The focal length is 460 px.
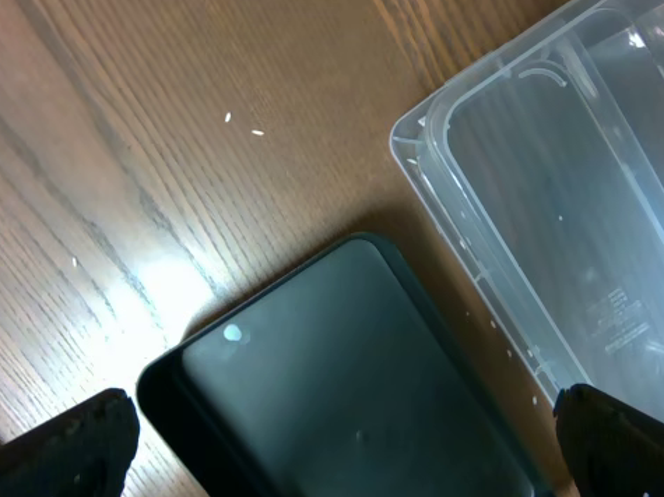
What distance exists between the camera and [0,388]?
1.061ft

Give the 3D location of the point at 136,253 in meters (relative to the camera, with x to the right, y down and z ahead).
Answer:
(-0.133, 0.003, 0.311)

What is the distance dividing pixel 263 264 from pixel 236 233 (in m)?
0.027

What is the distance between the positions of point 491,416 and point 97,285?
0.297 metres

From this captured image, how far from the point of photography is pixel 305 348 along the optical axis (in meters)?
0.323

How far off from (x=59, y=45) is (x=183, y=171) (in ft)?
0.355

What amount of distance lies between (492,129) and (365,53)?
0.322ft

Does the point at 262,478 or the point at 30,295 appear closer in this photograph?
the point at 30,295

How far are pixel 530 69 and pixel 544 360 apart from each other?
0.205 metres

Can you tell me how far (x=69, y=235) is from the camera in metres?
0.308

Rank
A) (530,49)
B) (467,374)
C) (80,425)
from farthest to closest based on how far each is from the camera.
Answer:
(467,374), (530,49), (80,425)

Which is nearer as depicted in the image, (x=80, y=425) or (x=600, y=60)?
(x=80, y=425)

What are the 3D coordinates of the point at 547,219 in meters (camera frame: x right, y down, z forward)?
(0.150, -0.020, 0.311)

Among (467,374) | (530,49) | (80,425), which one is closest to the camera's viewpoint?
(80,425)

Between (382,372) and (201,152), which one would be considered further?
(382,372)

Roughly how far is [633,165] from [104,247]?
0.368 m

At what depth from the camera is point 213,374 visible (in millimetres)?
324

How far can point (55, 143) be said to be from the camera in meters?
0.298

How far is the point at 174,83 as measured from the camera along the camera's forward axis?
0.294 meters

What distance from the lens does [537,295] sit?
319 mm

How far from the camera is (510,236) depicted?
0.313 m

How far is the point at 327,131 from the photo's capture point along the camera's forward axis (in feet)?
0.988

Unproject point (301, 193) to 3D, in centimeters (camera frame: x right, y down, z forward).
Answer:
(-2.1, -3.7, 30.7)
